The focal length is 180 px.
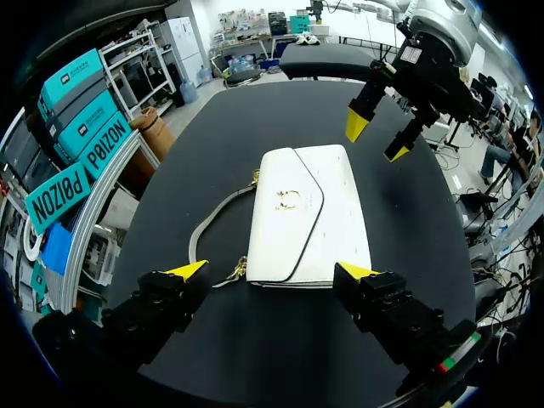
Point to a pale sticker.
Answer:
[414,53]

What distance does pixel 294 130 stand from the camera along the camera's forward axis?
1.276 ft

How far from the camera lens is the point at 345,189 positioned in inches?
8.47

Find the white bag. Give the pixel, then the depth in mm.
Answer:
(306, 213), 205 mm

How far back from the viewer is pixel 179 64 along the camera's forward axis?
2.595m

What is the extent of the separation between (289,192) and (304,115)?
0.970 ft

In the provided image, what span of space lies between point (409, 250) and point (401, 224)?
0.142ft

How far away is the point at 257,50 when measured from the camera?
340.6 centimetres

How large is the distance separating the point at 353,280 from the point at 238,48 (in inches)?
208.02

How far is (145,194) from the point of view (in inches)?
14.24

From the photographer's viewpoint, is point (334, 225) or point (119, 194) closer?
point (334, 225)

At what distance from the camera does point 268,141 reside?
37.9 cm

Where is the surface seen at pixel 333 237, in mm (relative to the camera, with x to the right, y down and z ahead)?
(66, 37, 181)

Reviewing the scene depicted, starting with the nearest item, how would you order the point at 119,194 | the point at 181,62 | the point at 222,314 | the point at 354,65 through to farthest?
the point at 222,314
the point at 354,65
the point at 119,194
the point at 181,62

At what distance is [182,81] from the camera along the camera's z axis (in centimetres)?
276.6

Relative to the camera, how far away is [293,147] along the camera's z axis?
35.5 cm

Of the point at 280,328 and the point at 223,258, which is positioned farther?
the point at 223,258

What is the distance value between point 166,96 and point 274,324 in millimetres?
4201

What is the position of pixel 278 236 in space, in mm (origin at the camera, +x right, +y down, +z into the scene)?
(8, 39, 200)
